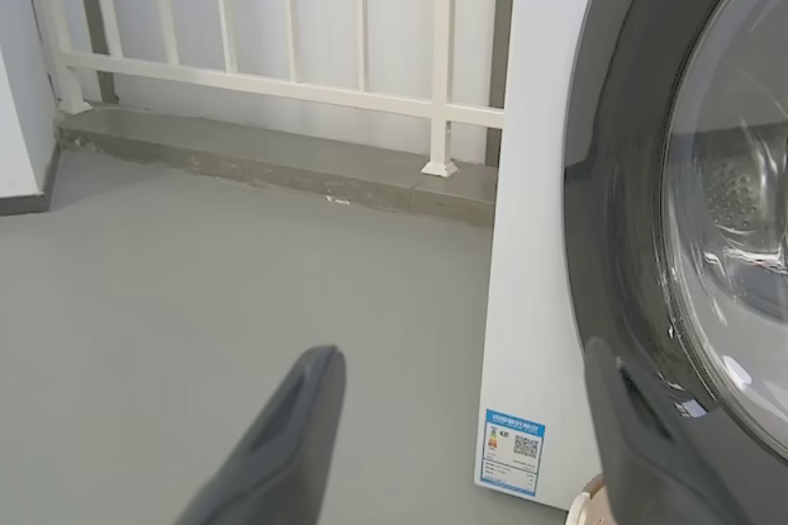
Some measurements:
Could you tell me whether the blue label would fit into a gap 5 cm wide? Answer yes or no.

no

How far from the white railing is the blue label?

approximately 84.8 cm

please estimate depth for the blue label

approximately 65.0 cm

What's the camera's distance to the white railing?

approximately 118.2 cm

